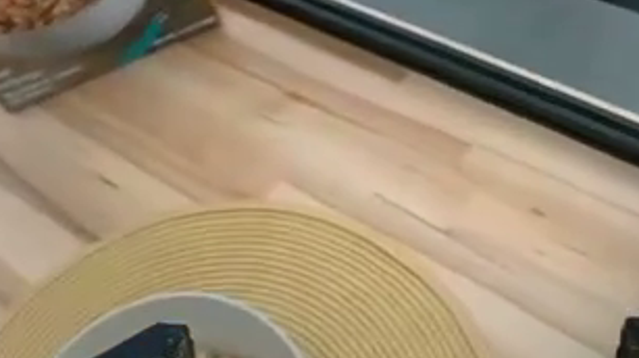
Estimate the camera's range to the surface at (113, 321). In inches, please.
15.3 in

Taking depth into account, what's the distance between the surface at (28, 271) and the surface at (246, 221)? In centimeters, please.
16.4 cm

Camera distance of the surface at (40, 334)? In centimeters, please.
45.9 cm

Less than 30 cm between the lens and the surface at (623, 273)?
no

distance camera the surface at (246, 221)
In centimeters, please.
48.0 cm

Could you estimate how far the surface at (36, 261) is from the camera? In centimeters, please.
49.5 cm

